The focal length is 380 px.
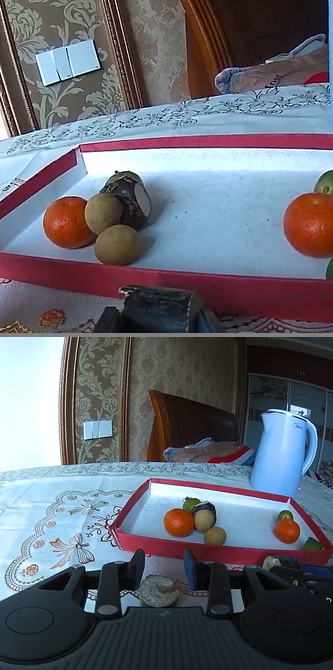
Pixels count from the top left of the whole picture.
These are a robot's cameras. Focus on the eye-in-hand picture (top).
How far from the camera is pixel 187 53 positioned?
4.248ft

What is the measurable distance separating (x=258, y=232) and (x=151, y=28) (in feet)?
3.601

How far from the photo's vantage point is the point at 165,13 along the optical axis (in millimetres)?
1256

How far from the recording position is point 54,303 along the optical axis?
23.7 centimetres

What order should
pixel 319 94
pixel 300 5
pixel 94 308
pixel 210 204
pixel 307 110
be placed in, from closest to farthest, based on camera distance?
1. pixel 94 308
2. pixel 210 204
3. pixel 307 110
4. pixel 319 94
5. pixel 300 5

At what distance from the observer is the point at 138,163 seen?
0.404m

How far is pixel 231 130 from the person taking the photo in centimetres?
48.3

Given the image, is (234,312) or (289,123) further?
(289,123)

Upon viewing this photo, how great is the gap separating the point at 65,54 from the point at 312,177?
859mm

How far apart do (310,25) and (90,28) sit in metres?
1.036

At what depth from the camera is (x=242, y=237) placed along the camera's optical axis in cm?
26.3

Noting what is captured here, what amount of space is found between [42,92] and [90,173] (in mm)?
653

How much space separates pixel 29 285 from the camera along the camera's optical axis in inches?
10.23

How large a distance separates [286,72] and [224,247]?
38.67 inches

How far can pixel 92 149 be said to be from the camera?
417 mm

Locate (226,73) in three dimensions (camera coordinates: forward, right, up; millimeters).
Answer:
(1207, 188, 299)

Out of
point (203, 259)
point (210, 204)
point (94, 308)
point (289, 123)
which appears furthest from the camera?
point (289, 123)

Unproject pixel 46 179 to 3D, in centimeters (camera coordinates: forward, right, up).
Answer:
(38.1, -12.1, -1.1)

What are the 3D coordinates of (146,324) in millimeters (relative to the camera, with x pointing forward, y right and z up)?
(132, -7, -56)

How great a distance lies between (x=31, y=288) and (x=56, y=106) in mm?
838

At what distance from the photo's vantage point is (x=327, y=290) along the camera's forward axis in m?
0.165

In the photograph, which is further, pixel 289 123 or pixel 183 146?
pixel 289 123

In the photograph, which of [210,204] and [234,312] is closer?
[234,312]
